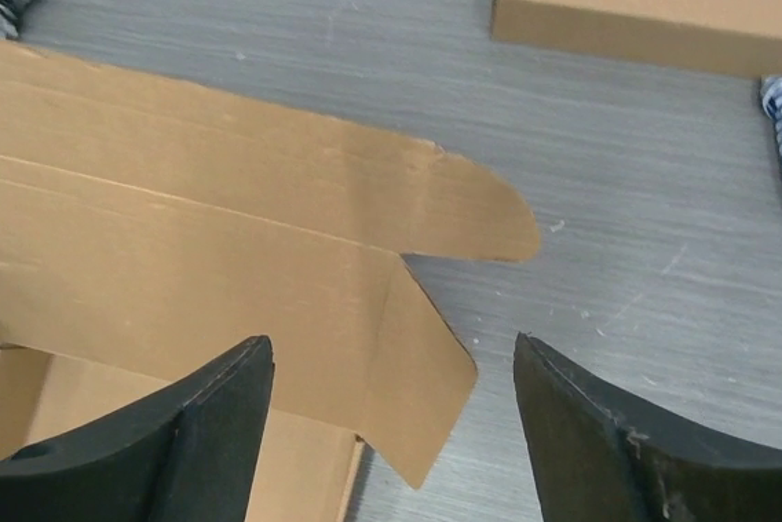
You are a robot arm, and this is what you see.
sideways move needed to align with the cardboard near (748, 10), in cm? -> right: 25.1
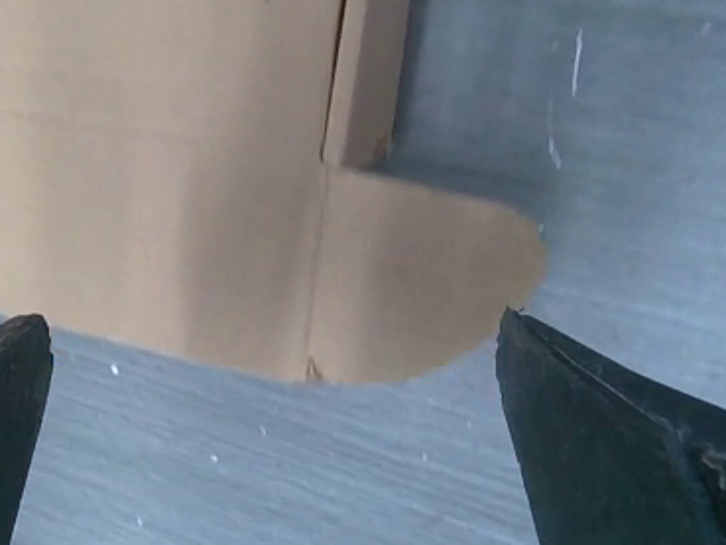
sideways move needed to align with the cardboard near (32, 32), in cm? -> left: 6.3
